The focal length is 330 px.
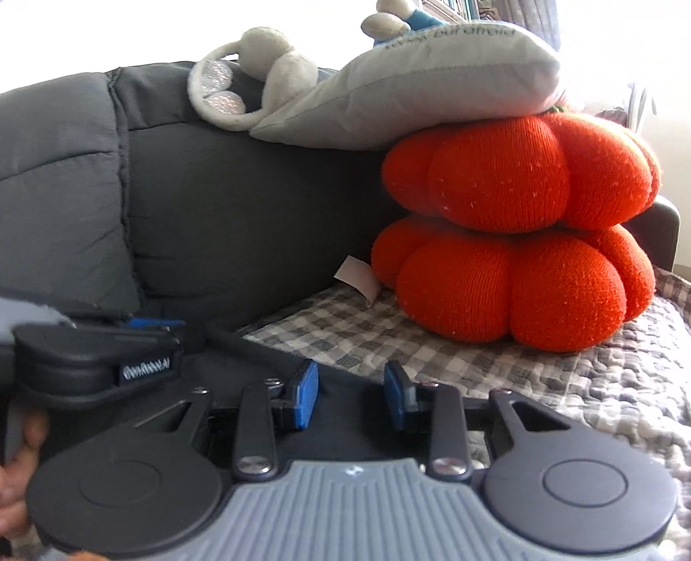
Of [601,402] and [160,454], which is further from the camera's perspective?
[601,402]

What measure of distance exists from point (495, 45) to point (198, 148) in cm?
35.2

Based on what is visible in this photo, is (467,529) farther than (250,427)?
No

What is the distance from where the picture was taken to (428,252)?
1.071ft

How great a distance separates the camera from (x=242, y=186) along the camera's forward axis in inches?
15.25

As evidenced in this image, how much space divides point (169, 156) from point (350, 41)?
77.7 centimetres

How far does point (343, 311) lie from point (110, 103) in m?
0.42

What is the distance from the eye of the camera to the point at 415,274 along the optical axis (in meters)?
0.32

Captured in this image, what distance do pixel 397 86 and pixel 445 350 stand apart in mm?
252

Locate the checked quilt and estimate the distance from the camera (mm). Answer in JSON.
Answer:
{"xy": [551, 373], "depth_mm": 236}

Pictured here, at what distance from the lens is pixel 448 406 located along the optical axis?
77mm

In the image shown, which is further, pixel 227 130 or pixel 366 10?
pixel 366 10

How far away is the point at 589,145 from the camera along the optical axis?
0.22 metres

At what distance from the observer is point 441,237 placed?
32.8 centimetres

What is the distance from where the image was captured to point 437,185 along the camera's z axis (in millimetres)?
297

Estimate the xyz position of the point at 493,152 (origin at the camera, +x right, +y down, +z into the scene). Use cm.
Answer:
(12.7, -11.2, 25.4)

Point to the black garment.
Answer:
(349, 422)

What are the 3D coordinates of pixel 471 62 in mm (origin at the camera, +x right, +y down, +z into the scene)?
(102, -180, 216)

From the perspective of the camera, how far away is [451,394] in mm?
84
